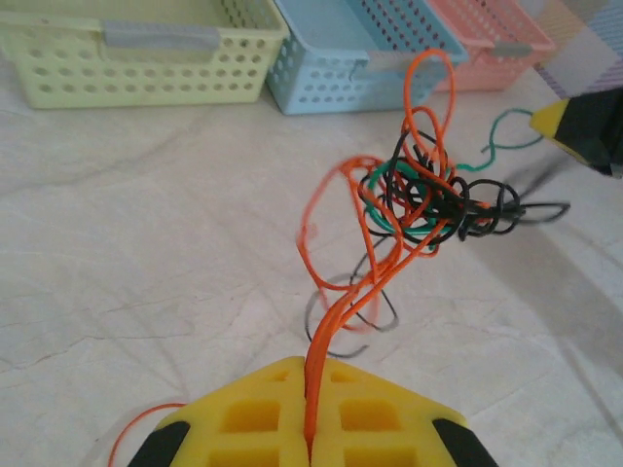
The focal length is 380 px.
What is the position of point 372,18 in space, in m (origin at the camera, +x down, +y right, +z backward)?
(-0.290, 0.089, -0.510)

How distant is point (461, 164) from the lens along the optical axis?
43.9 centimetres

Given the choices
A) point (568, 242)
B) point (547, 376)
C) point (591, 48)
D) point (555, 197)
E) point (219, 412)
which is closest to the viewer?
point (219, 412)

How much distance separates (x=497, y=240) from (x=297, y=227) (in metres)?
0.220

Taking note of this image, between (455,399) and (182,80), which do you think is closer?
(455,399)

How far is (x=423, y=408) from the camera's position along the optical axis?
67 mm

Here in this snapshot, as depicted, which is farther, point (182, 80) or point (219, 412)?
point (182, 80)

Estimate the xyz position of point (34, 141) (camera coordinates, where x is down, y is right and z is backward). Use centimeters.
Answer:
(-6.9, -20.2, -28.1)

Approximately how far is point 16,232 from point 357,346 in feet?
0.799

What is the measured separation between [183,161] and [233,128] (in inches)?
2.49

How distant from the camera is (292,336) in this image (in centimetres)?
27.0

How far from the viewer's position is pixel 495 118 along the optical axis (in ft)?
1.734

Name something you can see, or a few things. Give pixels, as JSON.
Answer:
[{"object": "knot", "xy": [429, 195]}]

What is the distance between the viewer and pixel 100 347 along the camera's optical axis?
0.744 feet

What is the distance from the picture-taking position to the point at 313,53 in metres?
0.313

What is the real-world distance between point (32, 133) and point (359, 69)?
274 mm

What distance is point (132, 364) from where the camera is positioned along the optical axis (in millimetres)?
228

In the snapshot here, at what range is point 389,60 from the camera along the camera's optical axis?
0.349 meters
